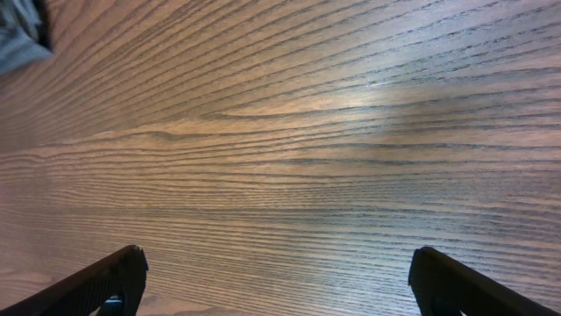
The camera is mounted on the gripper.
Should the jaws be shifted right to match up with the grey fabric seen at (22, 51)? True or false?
False.
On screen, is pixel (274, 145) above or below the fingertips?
Above.
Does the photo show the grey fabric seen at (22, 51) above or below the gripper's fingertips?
Above.
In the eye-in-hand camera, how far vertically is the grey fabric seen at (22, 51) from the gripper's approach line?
Up: 0.049 m.
